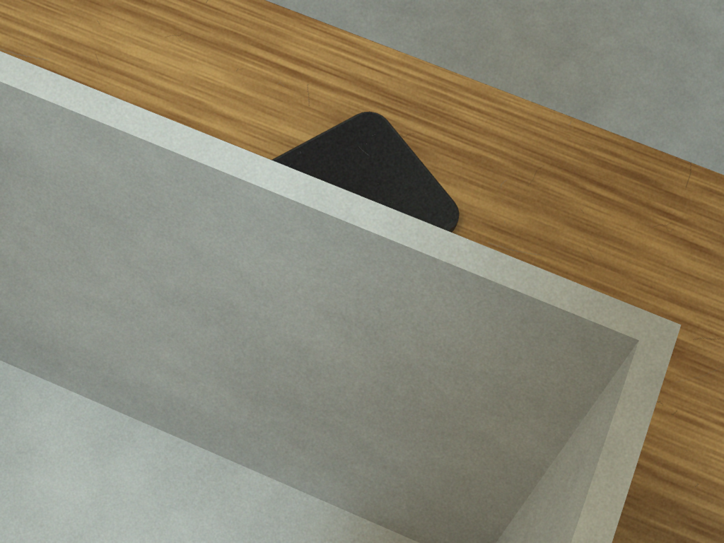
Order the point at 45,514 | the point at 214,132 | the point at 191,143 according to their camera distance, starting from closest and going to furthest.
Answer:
the point at 191,143, the point at 45,514, the point at 214,132

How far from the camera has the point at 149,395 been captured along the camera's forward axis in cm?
44.1

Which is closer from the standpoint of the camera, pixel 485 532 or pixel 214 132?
pixel 485 532

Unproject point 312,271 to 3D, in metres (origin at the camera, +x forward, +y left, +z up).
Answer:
(0.301, 0.013, 0.000)

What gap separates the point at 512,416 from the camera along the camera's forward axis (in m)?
0.327

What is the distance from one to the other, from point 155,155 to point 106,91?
0.280 metres

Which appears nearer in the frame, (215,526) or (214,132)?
(215,526)

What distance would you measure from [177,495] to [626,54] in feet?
4.771

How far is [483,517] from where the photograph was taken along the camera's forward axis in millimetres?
405

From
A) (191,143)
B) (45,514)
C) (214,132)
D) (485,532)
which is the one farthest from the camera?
(214,132)

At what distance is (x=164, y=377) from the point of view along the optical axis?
0.417 metres

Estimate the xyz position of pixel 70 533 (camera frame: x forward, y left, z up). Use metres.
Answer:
(0.451, 0.112, -0.100)

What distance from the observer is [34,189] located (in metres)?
0.327

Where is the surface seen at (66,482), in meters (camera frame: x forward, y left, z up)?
(0.460, 0.115, -0.082)

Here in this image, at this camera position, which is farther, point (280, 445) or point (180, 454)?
point (180, 454)

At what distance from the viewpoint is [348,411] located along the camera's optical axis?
1.224 ft

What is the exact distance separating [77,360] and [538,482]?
0.597ft

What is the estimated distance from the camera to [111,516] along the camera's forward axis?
455 millimetres

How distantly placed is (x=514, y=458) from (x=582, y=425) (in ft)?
0.164

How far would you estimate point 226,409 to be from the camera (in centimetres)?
41.8

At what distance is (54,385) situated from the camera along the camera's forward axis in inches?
18.79

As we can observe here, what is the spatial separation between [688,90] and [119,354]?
1482 millimetres

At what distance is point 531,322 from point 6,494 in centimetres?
26.2
